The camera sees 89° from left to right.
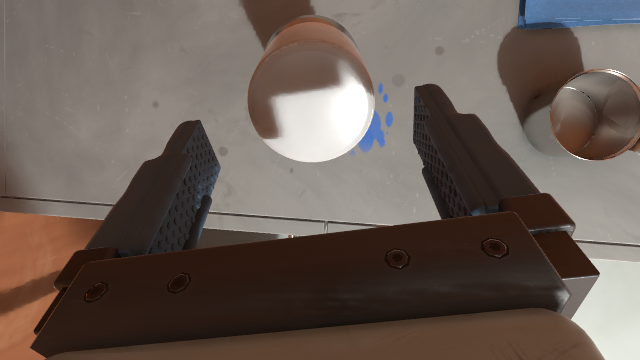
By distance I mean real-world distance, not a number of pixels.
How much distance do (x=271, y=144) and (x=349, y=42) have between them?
0.069m

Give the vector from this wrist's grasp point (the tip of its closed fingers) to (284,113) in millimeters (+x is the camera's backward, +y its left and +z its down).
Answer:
(-10, 13, -10)

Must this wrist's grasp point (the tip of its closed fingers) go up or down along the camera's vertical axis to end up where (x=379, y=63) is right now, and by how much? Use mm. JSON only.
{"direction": "up", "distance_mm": 100}

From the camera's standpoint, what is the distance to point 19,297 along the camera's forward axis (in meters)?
0.649

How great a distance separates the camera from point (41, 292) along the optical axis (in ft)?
2.287

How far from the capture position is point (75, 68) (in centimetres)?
37.1

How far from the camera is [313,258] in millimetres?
64

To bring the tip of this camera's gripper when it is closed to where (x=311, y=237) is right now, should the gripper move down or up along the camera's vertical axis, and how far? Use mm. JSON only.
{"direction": "down", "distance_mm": 35}

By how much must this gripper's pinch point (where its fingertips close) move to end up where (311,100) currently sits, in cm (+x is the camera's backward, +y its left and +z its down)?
(-0.6, -0.1, -1.5)

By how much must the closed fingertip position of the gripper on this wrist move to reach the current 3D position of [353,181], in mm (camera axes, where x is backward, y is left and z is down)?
(-203, -41, 25)

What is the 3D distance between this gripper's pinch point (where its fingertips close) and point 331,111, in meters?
0.018

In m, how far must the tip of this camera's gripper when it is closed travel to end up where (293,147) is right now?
0.023

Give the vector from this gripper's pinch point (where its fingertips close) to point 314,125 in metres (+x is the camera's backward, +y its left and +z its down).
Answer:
(-0.014, -0.002, -0.004)

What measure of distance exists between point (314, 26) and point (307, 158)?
0.230 feet

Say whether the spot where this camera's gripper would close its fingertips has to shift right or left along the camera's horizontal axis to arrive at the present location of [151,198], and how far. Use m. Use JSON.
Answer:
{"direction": "left", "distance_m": 0.050}

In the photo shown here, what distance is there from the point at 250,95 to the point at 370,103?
5.9 cm

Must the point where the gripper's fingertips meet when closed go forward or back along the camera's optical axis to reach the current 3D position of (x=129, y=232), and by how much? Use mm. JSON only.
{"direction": "back", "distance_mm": 57}

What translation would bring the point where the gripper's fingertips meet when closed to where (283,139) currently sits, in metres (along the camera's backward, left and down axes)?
(-0.018, 0.014, 0.002)

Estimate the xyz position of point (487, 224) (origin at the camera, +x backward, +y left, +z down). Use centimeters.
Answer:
(-6.4, -3.3, 0.9)

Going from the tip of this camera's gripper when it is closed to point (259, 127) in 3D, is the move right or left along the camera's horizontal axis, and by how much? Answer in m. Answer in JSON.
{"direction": "left", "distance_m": 0.026}
